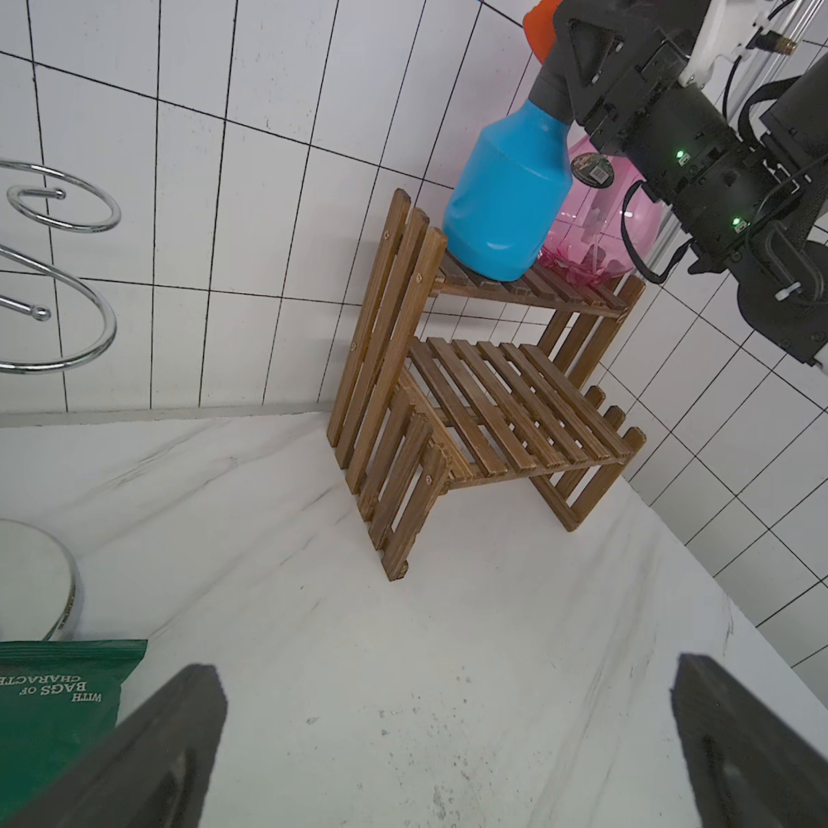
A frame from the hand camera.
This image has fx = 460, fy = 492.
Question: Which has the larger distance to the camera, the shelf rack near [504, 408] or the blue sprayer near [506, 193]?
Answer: The shelf rack

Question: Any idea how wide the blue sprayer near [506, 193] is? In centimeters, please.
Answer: 8.8 centimetres

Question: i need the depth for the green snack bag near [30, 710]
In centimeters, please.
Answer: 26.6 centimetres

